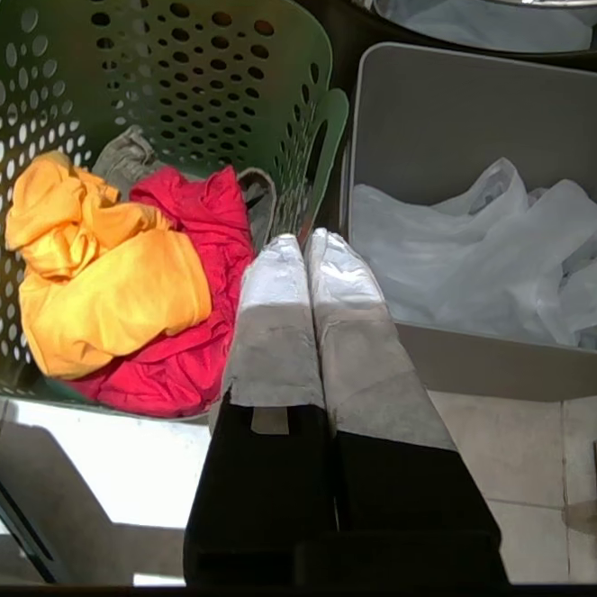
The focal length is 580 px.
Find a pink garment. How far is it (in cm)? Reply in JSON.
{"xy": [160, 382], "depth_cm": 57.6}
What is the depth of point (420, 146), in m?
0.630
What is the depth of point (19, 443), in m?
0.637
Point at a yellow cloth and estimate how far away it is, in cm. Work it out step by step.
Pixel: (113, 289)
Edges: (46, 153), (135, 350)
Span in the image = √((135 − 46)² + (350 − 153)²) = 216 px
Real span ≈ 20.9 cm
Distance from the camera = focal length × real span ÷ span in the image = 580 × 20.9 ÷ 216 = 56.1 cm
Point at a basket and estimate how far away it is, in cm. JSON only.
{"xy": [121, 44], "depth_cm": 58.1}
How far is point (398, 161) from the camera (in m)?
0.659
